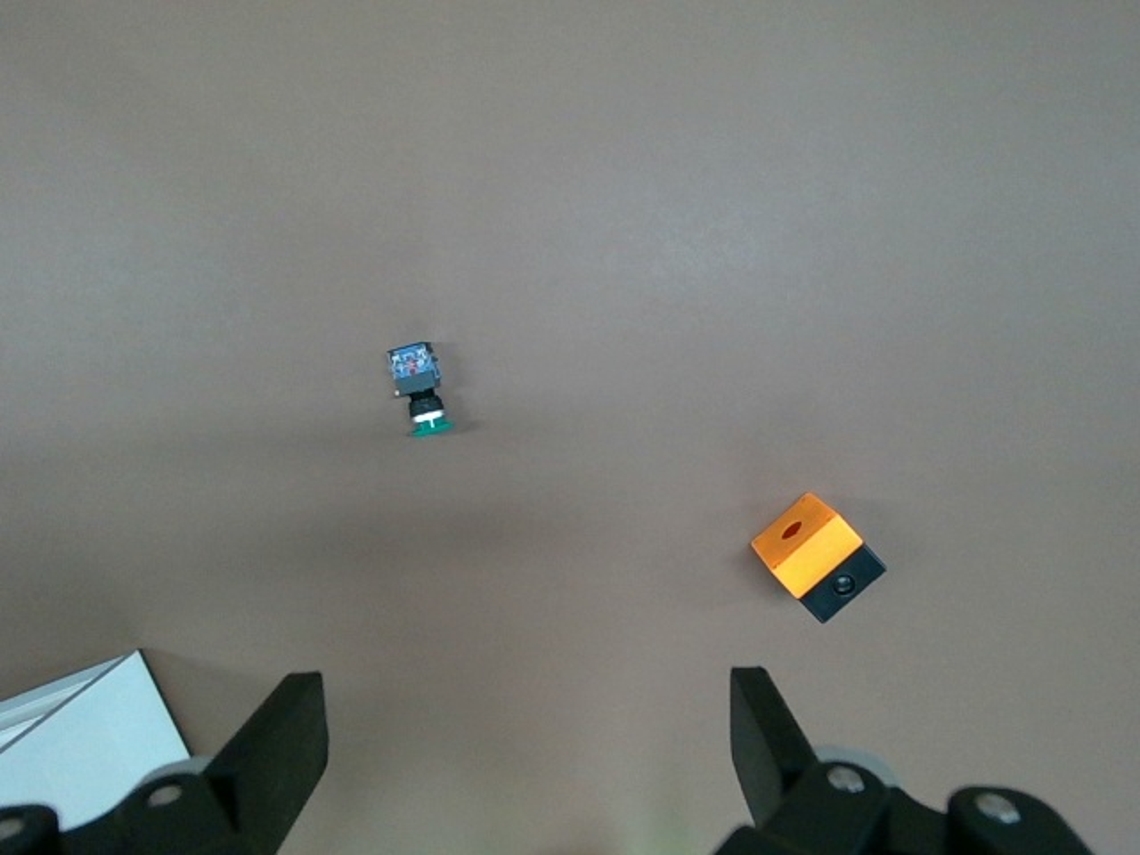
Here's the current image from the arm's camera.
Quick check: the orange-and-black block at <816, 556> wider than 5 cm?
yes
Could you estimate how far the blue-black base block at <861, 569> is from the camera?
56.3 cm
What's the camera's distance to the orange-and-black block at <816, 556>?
56.1 cm
